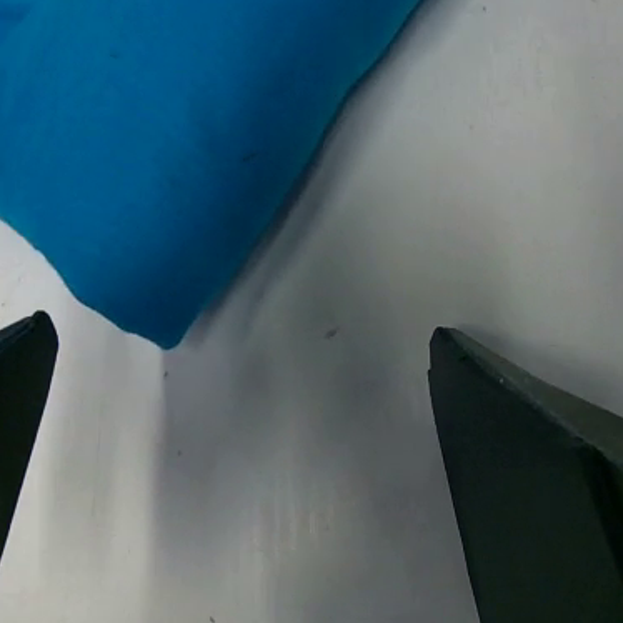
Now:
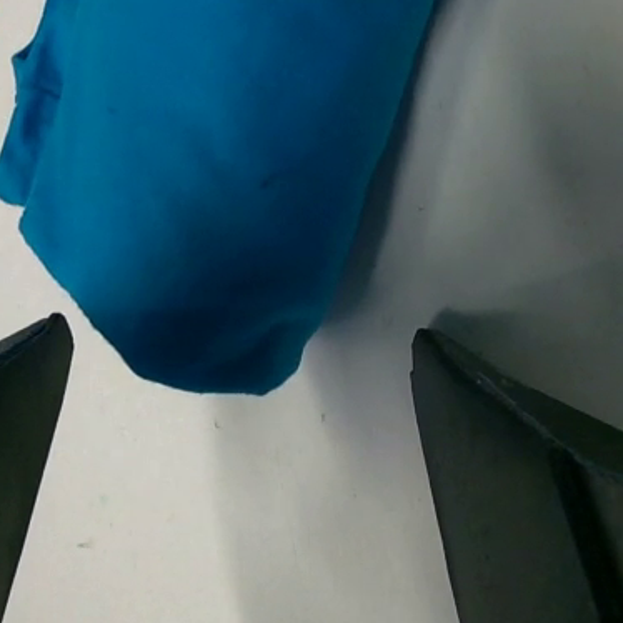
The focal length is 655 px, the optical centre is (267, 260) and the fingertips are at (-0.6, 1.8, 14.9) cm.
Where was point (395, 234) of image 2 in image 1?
[290, 223]
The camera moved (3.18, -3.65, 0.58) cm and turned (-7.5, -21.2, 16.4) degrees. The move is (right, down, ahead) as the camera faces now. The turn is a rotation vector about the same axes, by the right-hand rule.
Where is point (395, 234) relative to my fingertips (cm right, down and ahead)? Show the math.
Same point in image 1: (290, 223)
Lens distortion: small
Corrected for the turn = (290, 223) rotated by (7.5, 21.2, -16.4) degrees = (521, 86)
Disparity in y = 86 - 234 = -148 px
Pixels from centre = 86 - 260 = -174 px
Depth = (focal length × move down - pixels from centre × move ahead) / disparity = (655 × (-3.65) - (-174) × 0.58) / (-148) = (-2390.75 - (-100.92)) / (-148) = -2289.83 / (-148) = 15.5 cm
Right of the camera = (x - centre x) × depth / focal length = (395 - 267) × 15.5 / 655 = 3.0 cm
Down from the camera = (y - centre y) × depth / focal length = (234 - 260) × 15.5 / 655 = -0.6 cm
From the fingertips = (right, down, depth) - fingertips = (3.0, -0.6, 15.5) - (-0.6, 1.8, 14.9) = (3.6, -2.4, 0.6) cm
Would the fingertips close on that exact spot? no
